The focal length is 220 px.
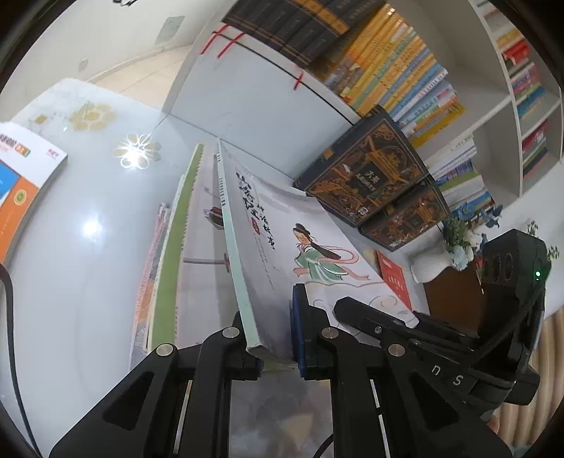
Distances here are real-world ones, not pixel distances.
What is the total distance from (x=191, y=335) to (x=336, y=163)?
358 mm

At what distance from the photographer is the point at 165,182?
0.806 ft

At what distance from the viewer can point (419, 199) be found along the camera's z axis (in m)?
0.432

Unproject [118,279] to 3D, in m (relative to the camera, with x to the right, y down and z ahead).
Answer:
(-0.150, 0.041, 0.160)

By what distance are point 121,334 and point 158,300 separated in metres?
0.076

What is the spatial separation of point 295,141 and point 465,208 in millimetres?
588

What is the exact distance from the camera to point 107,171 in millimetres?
194

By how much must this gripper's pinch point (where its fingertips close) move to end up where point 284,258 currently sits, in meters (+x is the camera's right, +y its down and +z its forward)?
(0.005, -0.017, 0.043)

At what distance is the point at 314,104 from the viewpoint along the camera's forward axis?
30.8cm

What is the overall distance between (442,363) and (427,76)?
1.562 feet

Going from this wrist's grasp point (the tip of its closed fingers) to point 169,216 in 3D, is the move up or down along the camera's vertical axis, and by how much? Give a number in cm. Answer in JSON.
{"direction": "up", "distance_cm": 5.7}

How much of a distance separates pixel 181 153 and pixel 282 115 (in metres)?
0.176

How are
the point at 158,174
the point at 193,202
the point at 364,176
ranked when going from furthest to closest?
1. the point at 364,176
2. the point at 158,174
3. the point at 193,202

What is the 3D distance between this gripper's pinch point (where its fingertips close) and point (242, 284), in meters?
0.040

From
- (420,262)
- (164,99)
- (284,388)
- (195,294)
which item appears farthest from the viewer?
(420,262)

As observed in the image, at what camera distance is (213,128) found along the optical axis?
1.120 feet

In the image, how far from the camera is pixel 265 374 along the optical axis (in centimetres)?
20.0

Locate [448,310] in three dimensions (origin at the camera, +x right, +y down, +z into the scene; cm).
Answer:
(64.4, 28.7, 60.1)

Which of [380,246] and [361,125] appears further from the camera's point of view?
[380,246]

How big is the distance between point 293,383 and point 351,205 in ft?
1.221

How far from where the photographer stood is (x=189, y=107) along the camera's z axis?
301 mm

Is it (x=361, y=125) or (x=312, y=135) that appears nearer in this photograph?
(x=361, y=125)

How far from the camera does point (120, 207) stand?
19.1 cm

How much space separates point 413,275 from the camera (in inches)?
26.31

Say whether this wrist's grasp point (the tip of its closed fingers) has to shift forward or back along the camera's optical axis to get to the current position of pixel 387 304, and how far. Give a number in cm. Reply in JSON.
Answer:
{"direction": "forward", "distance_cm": 2.9}

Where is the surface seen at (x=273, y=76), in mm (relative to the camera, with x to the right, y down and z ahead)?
(-8, -243, 267)

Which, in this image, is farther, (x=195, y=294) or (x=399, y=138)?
(x=399, y=138)
